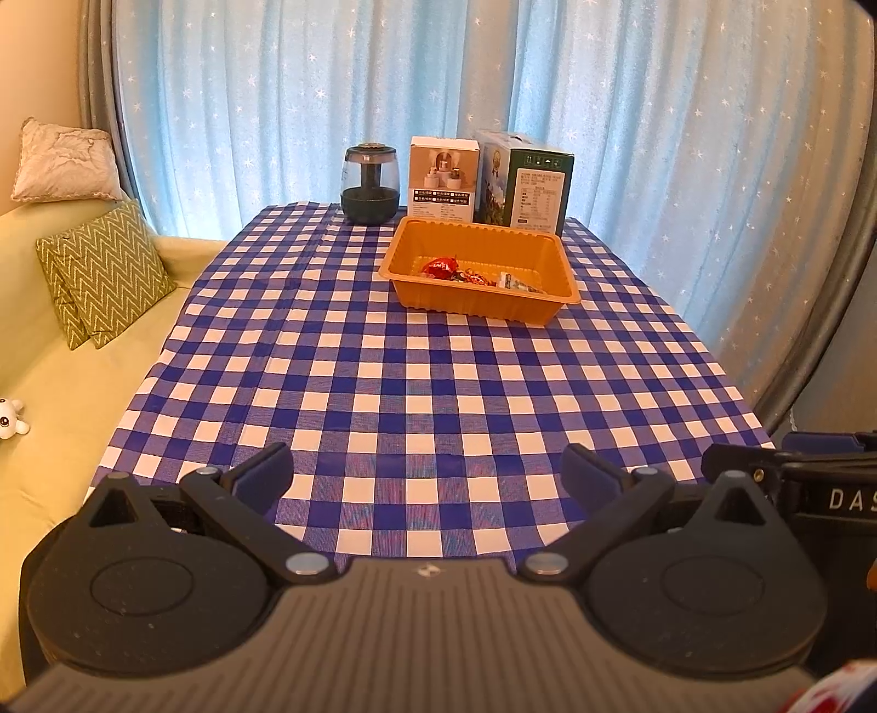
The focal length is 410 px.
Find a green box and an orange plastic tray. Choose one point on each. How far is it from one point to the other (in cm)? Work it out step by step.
Green box: at (525, 181), depth ~ 67.0 cm
Orange plastic tray: at (491, 251), depth ~ 68.0 cm
Gap across the image ~ 14.5 cm
Depth gap = 68.0 - 67.0 = 1.0 cm
Straight-line distance = sqrt(gap across the image**2 + depth gap**2) = sqrt(14.5**2 + 1.0**2) = 14.5 cm
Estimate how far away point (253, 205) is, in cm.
117.0
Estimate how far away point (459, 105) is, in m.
0.847
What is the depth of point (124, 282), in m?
1.003
